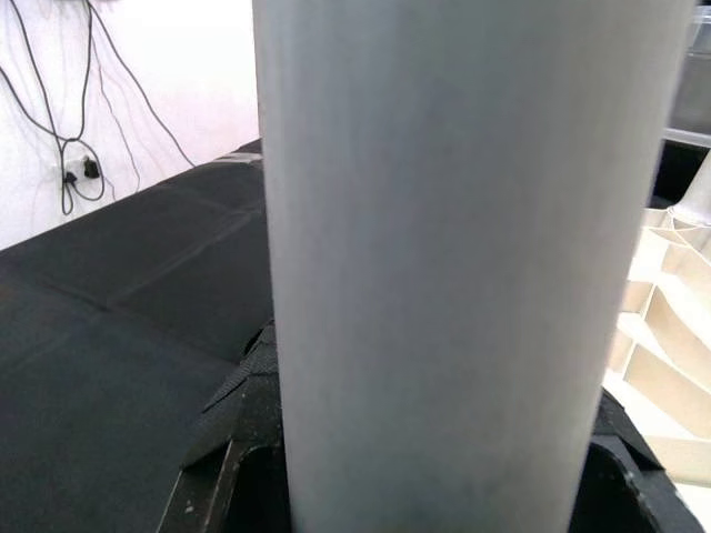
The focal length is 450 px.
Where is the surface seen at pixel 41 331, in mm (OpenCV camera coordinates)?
(-248, 56, 356)

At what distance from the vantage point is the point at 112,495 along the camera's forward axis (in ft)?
0.826

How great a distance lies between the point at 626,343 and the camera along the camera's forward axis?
32.0cm

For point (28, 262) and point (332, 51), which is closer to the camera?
point (332, 51)

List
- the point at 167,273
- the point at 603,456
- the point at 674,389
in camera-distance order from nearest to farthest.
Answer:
the point at 603,456 < the point at 674,389 < the point at 167,273

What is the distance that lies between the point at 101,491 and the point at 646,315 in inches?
16.23

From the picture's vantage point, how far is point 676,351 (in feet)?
1.101

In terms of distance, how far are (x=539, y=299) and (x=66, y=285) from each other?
45.5 centimetres

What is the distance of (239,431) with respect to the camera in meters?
0.062

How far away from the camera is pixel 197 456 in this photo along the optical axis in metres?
0.061

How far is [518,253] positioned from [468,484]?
1.15 inches

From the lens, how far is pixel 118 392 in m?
0.312

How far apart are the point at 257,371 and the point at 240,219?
0.482 metres

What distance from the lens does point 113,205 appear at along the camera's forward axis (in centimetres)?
54.4

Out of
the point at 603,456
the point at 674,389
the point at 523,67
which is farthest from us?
the point at 674,389

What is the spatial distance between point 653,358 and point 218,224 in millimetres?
434

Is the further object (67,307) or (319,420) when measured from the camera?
(67,307)

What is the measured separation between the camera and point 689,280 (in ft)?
1.341

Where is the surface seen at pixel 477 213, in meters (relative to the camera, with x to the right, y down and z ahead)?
(0.013, -0.005, 0.047)

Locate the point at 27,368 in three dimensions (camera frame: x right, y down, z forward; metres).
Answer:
(-0.236, 0.077, 0.324)

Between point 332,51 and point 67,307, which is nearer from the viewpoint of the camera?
point 332,51

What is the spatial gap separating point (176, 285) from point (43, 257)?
14.6 cm

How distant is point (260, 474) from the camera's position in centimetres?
6.1
